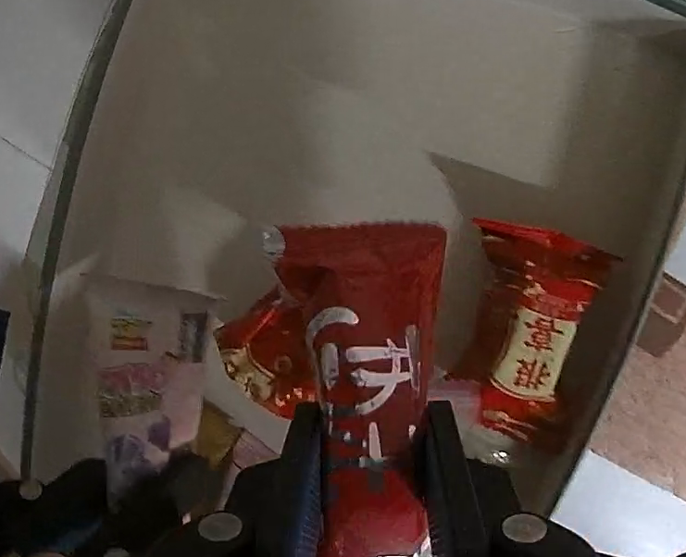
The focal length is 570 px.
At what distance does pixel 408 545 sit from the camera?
108 millimetres

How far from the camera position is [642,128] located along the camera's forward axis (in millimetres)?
153

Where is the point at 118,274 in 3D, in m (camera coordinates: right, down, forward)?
(-0.094, -0.002, 0.228)

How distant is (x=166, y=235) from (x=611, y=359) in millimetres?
166

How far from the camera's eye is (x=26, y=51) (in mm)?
1025

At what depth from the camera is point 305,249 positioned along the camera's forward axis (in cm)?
11.9

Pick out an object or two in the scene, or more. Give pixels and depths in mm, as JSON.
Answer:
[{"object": "red-and-gold packet", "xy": [540, 333], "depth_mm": 145}, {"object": "red snack packet", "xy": [369, 333], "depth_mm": 112}]

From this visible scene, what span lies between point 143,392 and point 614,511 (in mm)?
153

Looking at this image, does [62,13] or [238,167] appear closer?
[238,167]

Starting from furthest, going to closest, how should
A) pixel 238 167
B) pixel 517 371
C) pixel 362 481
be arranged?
1. pixel 238 167
2. pixel 517 371
3. pixel 362 481

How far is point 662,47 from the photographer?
0.479 ft

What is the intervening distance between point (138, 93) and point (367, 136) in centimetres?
9.9

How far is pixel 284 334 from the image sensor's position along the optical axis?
0.18 m

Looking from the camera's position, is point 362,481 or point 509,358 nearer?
point 362,481

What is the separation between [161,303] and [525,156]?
115 mm

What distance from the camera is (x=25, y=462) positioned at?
229 mm

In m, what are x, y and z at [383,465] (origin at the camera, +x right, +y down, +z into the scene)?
(0.008, 0.037, 0.109)

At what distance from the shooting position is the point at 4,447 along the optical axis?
282 mm
